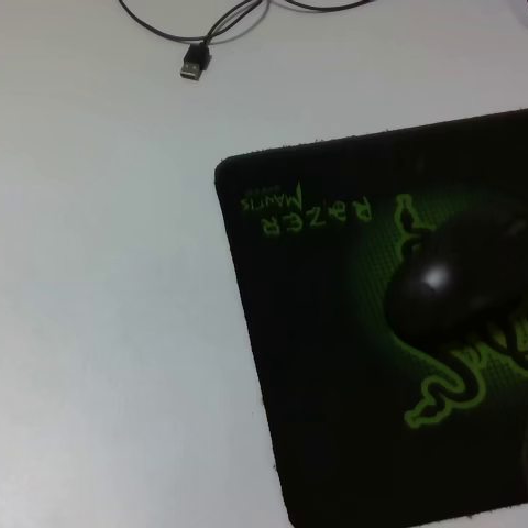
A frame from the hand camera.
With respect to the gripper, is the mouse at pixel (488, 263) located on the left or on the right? Confirmed: right.
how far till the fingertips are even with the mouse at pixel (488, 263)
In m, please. 0.231 meters.
